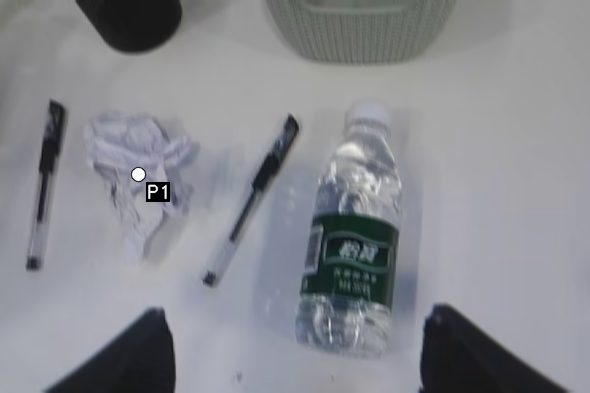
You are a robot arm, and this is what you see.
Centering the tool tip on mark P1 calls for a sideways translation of 10.8 centimetres to the left.
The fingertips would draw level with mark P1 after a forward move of 23.5 centimetres.
